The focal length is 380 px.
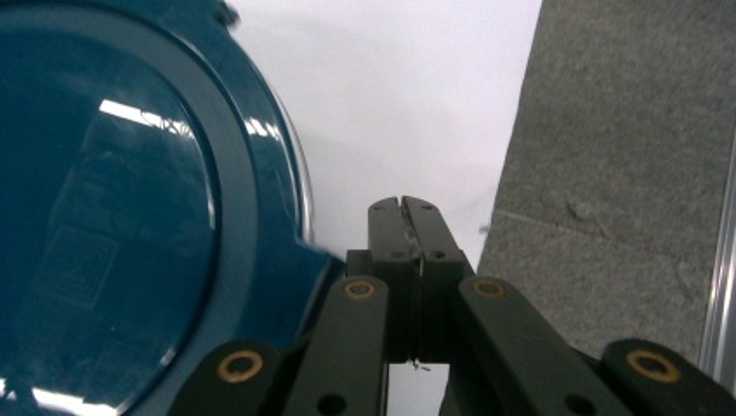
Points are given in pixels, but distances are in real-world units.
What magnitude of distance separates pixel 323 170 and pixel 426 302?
102 mm

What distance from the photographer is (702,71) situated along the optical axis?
34.78 inches

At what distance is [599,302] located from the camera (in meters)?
0.803

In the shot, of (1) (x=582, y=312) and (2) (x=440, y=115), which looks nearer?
(2) (x=440, y=115)

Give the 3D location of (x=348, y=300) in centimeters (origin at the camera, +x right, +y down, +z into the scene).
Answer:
(-0.4, 1.7, 6.9)

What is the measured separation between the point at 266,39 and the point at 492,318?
0.546ft

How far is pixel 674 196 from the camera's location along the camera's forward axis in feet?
2.750

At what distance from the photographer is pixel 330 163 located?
16.9 cm

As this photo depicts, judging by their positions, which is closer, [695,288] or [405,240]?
[405,240]

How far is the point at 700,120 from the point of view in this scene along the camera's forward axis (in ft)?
2.838

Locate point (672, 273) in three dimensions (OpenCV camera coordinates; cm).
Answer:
(66.2, 14.2, 81.1)

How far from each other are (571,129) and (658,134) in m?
0.200

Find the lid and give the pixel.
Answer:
(120, 226)

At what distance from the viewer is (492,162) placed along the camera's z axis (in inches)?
6.64

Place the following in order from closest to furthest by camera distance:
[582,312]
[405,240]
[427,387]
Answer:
1. [405,240]
2. [427,387]
3. [582,312]

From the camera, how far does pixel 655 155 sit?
2.804 ft

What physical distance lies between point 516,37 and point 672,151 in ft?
3.035

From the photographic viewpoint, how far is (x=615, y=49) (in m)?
0.893
